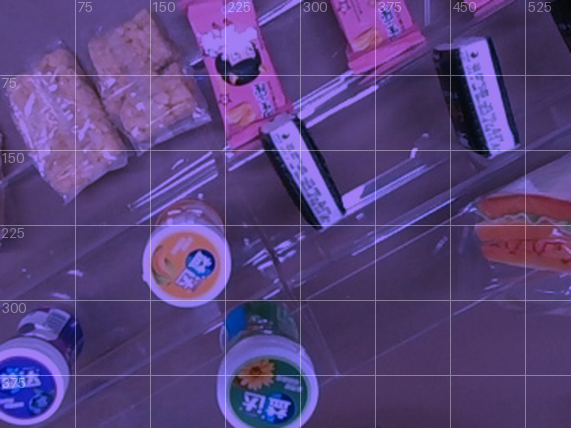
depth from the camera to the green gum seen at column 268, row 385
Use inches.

Looks like 13.2 inches.

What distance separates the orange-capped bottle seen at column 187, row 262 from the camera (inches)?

That's 15.0 inches.

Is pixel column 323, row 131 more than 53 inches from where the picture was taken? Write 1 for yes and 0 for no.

0

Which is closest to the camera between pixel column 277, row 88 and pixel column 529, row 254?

Closer: pixel column 529, row 254

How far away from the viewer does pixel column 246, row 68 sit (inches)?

18.3 inches or so.

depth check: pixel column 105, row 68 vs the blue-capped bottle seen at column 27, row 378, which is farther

I think pixel column 105, row 68.

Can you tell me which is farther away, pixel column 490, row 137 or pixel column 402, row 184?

Pixel column 402, row 184 is further.

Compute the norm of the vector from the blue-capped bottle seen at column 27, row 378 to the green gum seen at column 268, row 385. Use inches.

Approximately 6.5 inches.

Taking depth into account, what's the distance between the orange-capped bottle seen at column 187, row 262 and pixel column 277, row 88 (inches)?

It comes to 6.4 inches.

